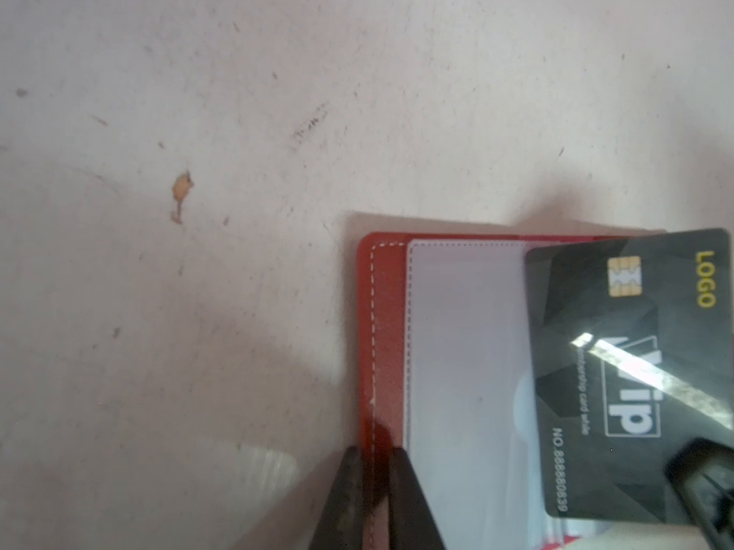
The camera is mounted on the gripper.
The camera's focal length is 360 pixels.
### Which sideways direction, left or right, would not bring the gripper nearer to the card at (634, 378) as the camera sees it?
left

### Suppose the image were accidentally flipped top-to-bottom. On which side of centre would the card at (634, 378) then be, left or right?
right

